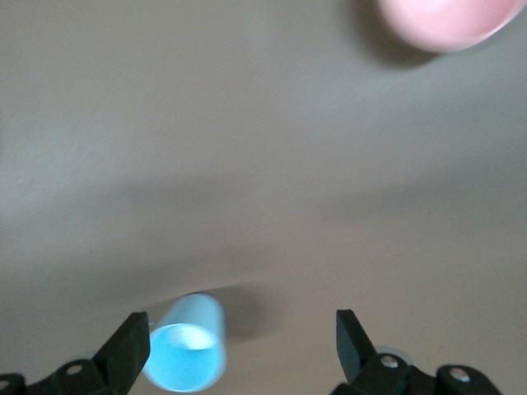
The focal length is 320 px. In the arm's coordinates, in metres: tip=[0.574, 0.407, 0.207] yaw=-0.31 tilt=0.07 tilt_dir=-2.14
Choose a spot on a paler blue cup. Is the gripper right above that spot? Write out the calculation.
Paler blue cup: pixel (187, 360)
Spot straight below the gripper: (257, 217)
Error right in the image ≈ -0.075 m
Error up in the image ≈ -0.143 m
Image right, in the arm's axes = (cos(yaw), sin(yaw)) = (cos(-0.31), sin(-0.31)) = (0.952, -0.305)
Image up, in the arm's axes = (-sin(yaw), cos(yaw)) = (0.305, 0.952)
Move = error right × image right + error up × image up = -0.075 × (0.952, -0.305) + (-0.143) × (0.305, 0.952) = (-0.115, -0.113) m
Target = tip + move = (0.574, 0.407) + (-0.115, -0.113) = (0.459, 0.294) m
Length of the move = √((-0.115)² + (-0.113)²) = 0.161 m
Lined up (within 0.02 m)? 0.161 ≥ 0.02, so no
